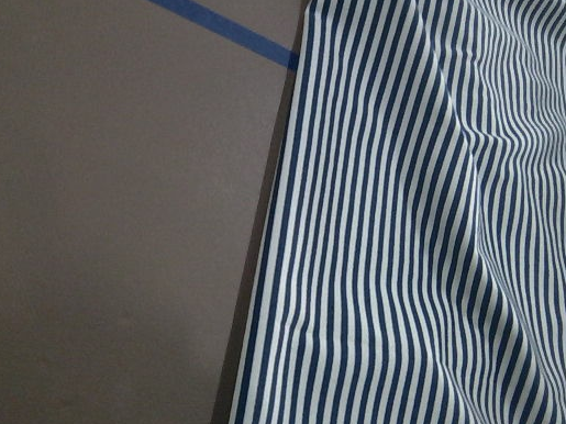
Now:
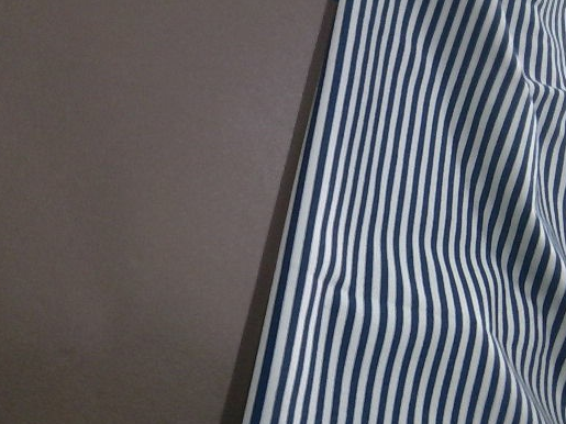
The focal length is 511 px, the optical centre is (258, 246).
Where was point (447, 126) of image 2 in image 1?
[398, 178]
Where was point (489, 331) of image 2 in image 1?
[439, 360]
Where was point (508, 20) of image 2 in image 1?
[450, 78]
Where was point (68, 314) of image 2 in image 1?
[67, 370]
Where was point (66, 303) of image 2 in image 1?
[65, 360]
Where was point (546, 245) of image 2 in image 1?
[489, 279]
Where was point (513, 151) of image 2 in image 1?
[456, 197]
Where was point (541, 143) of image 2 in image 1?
[483, 186]
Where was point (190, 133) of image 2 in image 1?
[168, 202]
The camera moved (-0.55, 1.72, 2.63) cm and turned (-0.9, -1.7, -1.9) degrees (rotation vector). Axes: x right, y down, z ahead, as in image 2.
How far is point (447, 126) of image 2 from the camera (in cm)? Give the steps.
Match in image 1: (398, 178)
Lens distortion: small
Without the rotation = (398, 178) rotated by (0.9, 1.7, 1.9) degrees = (417, 174)
Shift in y = 174 - 126 = 48 px
Pixels from centre = 174 - 246 = -72 px
Depth = (focal length * move down - pixels from centre * move ahead) / shift = (511 * 1.72 - (-72) * 2.63) / 48 = (878.92 - (-189.36)) / 48 = 1068.28 / 48 = 22.3 cm
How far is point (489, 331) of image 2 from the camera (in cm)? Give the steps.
Match in image 1: (439, 360)
Lens distortion: small
Without the rotation = (439, 360) rotated by (0.9, 1.7, 1.9) degrees = (452, 359)
Shift in x = 452 - 489 = -37 px
Pixels from centre = 452 - 258 = 194 px
Depth = (focal length * move right - pixels from centre * move ahead) / shift = (511 * (-0.55) - 194 * 2.63) / (-37) = (-281.05 - 510.22) / (-37) = -791.27 / (-37) = 21.4 cm
